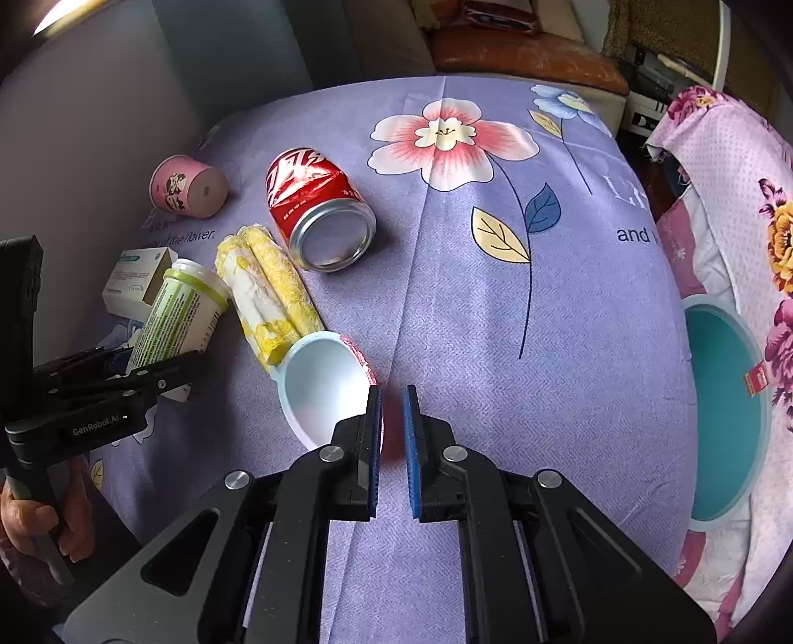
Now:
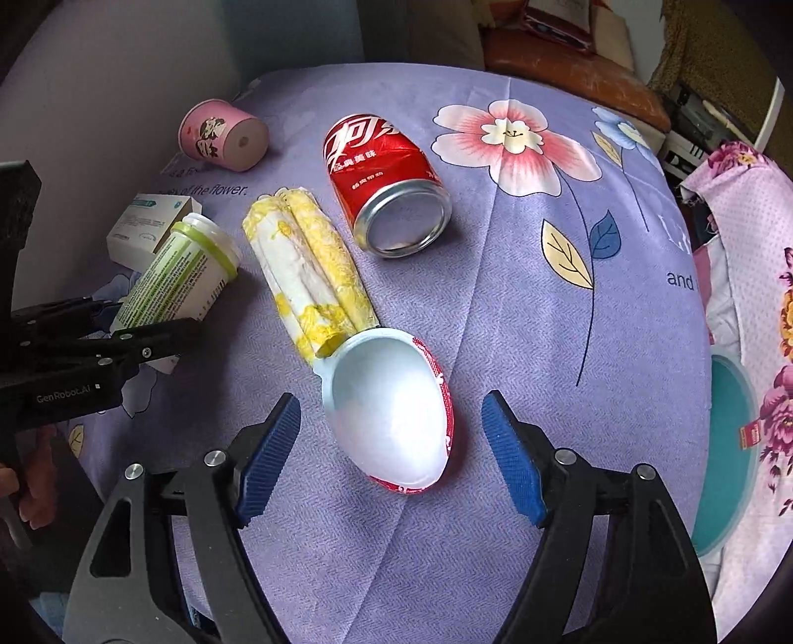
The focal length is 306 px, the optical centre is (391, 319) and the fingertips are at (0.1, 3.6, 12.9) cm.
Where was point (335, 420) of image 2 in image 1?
[291, 415]
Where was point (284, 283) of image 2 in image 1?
[243, 309]
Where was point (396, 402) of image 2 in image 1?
[341, 396]
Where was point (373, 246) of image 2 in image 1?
[311, 265]
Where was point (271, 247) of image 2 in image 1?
[234, 281]
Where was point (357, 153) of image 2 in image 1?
[289, 186]
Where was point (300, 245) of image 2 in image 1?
[255, 274]
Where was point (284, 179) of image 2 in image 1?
[243, 219]
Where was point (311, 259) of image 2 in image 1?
[264, 285]
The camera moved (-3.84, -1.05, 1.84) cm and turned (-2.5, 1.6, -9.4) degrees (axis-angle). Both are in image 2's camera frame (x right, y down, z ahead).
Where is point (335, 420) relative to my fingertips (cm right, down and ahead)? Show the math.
Match in image 1: (291, 415)
Lens distortion: too large to triangulate
Estimated depth ≈ 12.8 cm
Right of the camera ≈ -2.5 cm
Down from the camera ≈ 4.5 cm
From the fingertips = (right, down, depth) − fingertips = (-2.5, 4.5, 12.8) − (0.1, 3.6, 12.9) = (-2.6, 0.9, -0.1) cm
Between the fingers? maybe
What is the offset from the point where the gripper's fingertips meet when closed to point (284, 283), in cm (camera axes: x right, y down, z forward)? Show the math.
Match in image 1: (243, 309)
Lens distortion: too large to triangulate
Estimated depth ≈ 15.4 cm
Right of the camera ≈ -5.7 cm
Down from the camera ≈ -1.9 cm
From the fingertips = (right, down, depth) − fingertips = (-5.7, -1.9, 15.4) − (0.1, 3.6, 12.9) = (-5.8, -5.5, 2.5) cm
Between the fingers? no
